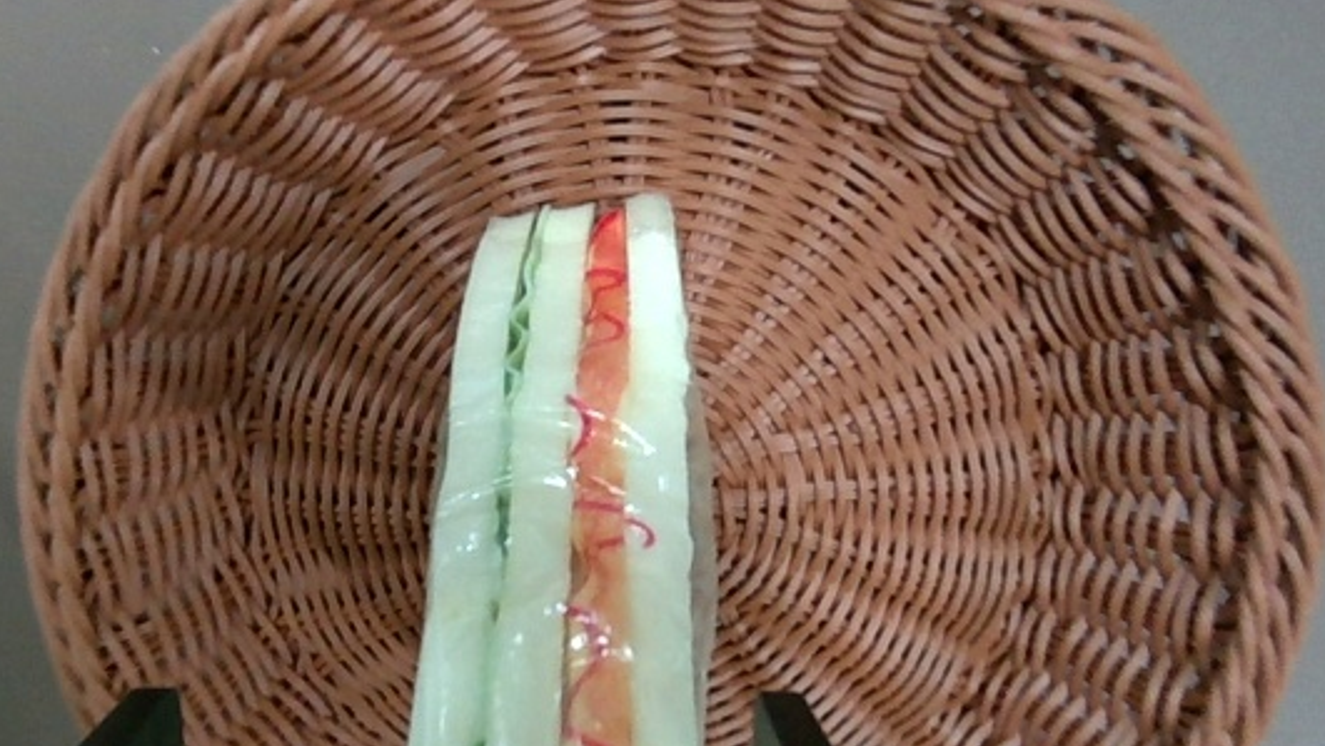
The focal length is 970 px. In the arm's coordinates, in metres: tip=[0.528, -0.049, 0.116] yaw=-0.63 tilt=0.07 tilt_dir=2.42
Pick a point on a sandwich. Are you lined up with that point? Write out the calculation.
Sandwich: pixel (565, 557)
Where the gripper would land: (476, 704)
Offset right in the image: about 0.015 m
Offset up in the image: about 0.021 m
Image right, in the arm's axes = (cos(yaw), sin(yaw)) = (cos(-0.63), sin(-0.63)) = (0.808, -0.589)
Image up, in the arm's axes = (-sin(yaw), cos(yaw)) = (0.589, 0.808)
Move = offset right * image right + offset up * image up = 0.015 * (0.808, -0.589) + 0.021 * (0.589, 0.808) = (0.024, 0.008) m
Target = tip + move = (0.528, -0.049) + (0.024, 0.008) = (0.552, -0.041) m
Length of the move = sqrt(0.024^2 + 0.008^2) = 0.025 m
Lined up (within 0.02 m)? 0.025 >= 0.02, so no
